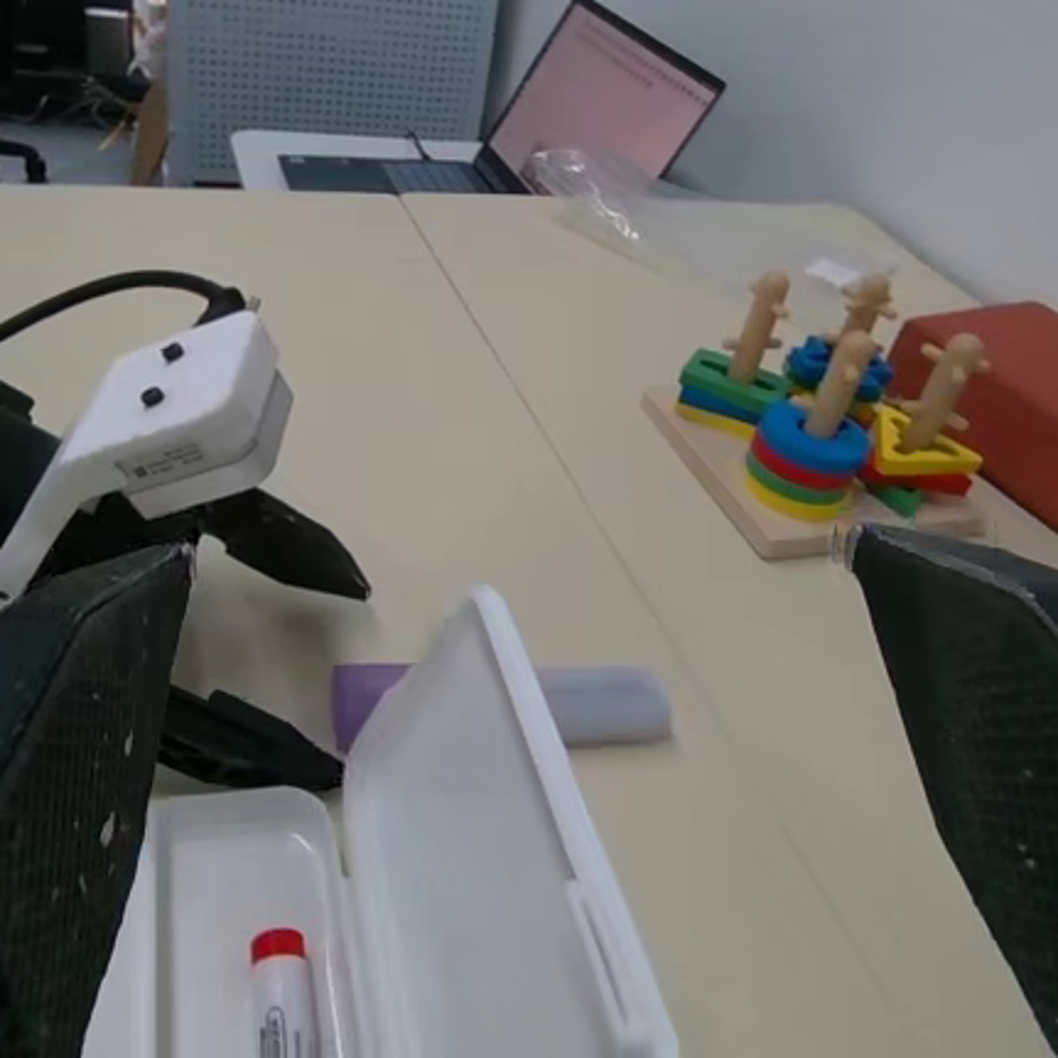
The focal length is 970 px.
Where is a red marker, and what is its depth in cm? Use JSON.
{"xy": [283, 978], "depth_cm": 25.5}
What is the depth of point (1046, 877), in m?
0.071
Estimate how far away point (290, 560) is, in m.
0.344
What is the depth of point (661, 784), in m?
0.337
